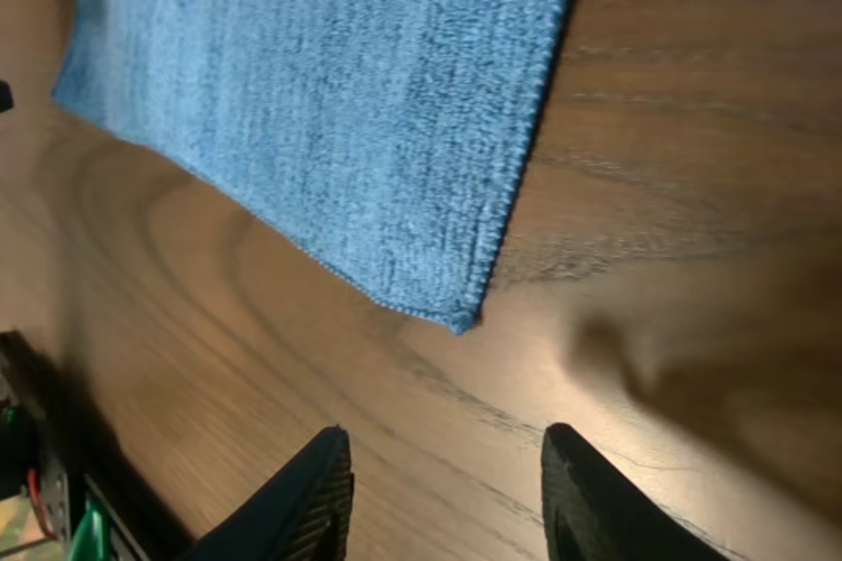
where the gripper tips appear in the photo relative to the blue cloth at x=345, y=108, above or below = Below.
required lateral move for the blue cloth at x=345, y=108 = Left.
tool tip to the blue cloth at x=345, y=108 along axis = 9.0 centimeters.
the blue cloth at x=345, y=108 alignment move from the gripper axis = 2.9 centimeters to the left; 5.4 centimeters up.
